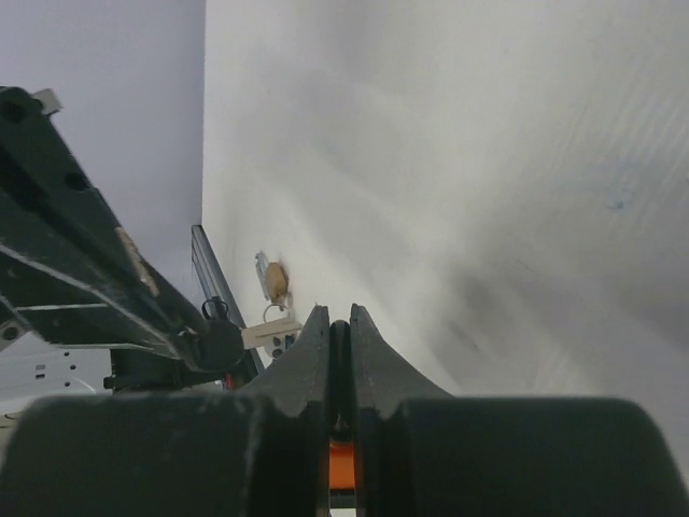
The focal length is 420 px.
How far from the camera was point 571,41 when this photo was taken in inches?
4.97

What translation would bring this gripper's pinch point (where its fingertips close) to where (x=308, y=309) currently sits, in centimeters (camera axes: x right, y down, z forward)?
(-2.8, 1.8, 18.0)

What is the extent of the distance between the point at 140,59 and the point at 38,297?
1.879 feet

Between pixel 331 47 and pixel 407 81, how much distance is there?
88 mm

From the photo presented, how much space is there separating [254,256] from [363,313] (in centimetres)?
33.8

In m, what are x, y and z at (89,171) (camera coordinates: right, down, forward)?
(-0.409, -0.147, 0.665)

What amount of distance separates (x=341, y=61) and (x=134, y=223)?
61.6cm

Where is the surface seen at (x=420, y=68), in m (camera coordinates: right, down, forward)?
(0.034, -0.088, 0.188)

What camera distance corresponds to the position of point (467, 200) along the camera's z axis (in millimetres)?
170

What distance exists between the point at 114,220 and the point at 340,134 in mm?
140

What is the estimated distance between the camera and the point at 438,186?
0.185m

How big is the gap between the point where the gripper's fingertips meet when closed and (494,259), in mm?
63

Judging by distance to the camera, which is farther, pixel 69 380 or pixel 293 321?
pixel 69 380

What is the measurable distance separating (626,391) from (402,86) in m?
0.156

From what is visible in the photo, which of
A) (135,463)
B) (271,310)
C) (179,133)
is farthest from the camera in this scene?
(179,133)

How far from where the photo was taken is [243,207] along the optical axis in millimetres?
471

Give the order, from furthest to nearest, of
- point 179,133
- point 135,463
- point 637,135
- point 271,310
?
point 179,133, point 271,310, point 637,135, point 135,463

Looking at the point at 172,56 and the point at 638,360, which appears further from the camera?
the point at 172,56

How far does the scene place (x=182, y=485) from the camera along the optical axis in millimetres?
30

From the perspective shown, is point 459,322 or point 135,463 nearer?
point 135,463

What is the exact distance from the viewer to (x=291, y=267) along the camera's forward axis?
35.5cm

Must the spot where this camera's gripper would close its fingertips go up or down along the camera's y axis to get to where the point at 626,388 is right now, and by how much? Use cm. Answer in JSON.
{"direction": "down", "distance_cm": 1.9}

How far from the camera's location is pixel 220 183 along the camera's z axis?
566 mm

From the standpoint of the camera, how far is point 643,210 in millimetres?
113

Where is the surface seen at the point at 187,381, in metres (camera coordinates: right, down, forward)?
(-0.195, 0.145, 0.516)

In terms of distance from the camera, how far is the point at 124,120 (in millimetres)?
651

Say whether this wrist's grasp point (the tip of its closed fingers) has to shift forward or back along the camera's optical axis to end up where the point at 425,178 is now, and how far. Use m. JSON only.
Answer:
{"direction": "forward", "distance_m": 0.043}
